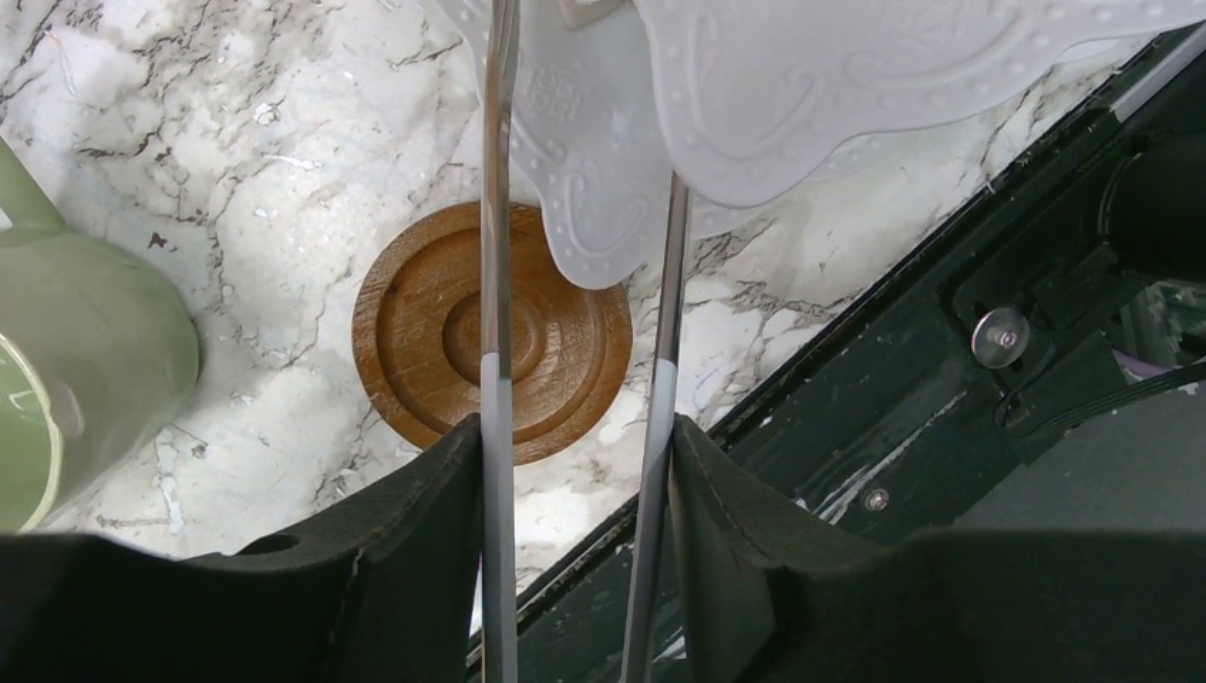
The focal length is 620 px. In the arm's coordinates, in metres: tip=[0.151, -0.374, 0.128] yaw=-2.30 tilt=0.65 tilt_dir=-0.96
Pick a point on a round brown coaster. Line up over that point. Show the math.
Round brown coaster: pixel (415, 320)
Spot straight below the gripper: (544, 332)
Gap right in the picture: about -0.050 m
Gap up in the picture: about 0.006 m
Picture right, in the arm's axes = (cos(yaw), sin(yaw)) = (cos(-2.30), sin(-2.30)) = (-0.666, -0.746)
Picture up, in the arm's axes = (-sin(yaw), cos(yaw)) = (0.746, -0.666)
Move = gap right * picture right + gap up * picture up = -0.050 * (-0.666, -0.746) + 0.006 * (0.746, -0.666) = (0.038, 0.033) m
Goal = tip + move = (0.151, -0.374) + (0.038, 0.033) = (0.189, -0.341) m
Length of the move = sqrt(0.038^2 + 0.033^2) = 0.050 m
Lined up already (within 0.02 m)? 0.050 >= 0.02, so no
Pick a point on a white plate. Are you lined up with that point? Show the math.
White plate: pixel (785, 74)
Spot straight below the gripper: (544, 332)
Gap right in the picture: about 0.032 m
Gap up in the picture: about 0.074 m
Picture right, in the arm's axes = (cos(yaw), sin(yaw)) = (cos(-2.30), sin(-2.30)) = (-0.666, -0.746)
Picture up, in the arm's axes = (-sin(yaw), cos(yaw)) = (0.746, -0.666)
Move = gap right * picture right + gap up * picture up = 0.032 * (-0.666, -0.746) + 0.074 * (0.746, -0.666) = (0.034, -0.073) m
Goal = tip + move = (0.151, -0.374) + (0.034, -0.073) = (0.185, -0.447) m
Length of the move = sqrt(0.034^2 + (-0.073)^2) = 0.081 m
Lined up (within 0.02 m)? 0.081 >= 0.02, so no
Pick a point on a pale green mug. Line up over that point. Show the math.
Pale green mug: pixel (98, 335)
Spot straight below the gripper: (544, 332)
Gap right in the picture: about -0.131 m
Gap up in the picture: about 0.016 m
Picture right, in the arm's axes = (cos(yaw), sin(yaw)) = (cos(-2.30), sin(-2.30)) = (-0.666, -0.746)
Picture up, in the arm's axes = (-sin(yaw), cos(yaw)) = (0.746, -0.666)
Move = gap right * picture right + gap up * picture up = -0.131 * (-0.666, -0.746) + 0.016 * (0.746, -0.666) = (0.099, 0.087) m
Goal = tip + move = (0.151, -0.374) + (0.099, 0.087) = (0.250, -0.287) m
Length of the move = sqrt(0.099^2 + 0.087^2) = 0.132 m
Lined up already (within 0.02 m)? 0.132 >= 0.02, so no
